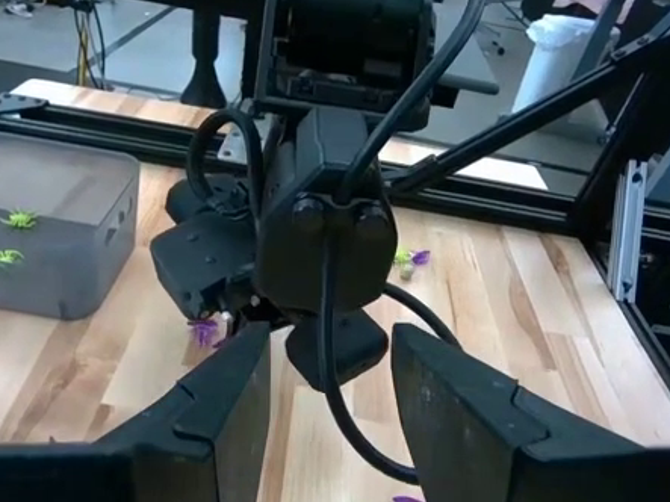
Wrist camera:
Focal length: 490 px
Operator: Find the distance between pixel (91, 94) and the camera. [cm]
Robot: The camera is 66.3 centimetres from pixel (91, 94).
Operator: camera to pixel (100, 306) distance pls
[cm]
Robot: Somewhere near 38.2 centimetres.
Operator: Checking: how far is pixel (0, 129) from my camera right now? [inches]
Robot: Somewhere near 21.6 inches.
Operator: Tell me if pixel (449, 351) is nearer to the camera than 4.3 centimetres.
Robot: No
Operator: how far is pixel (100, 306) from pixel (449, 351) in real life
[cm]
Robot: Estimated: 36.0 centimetres.
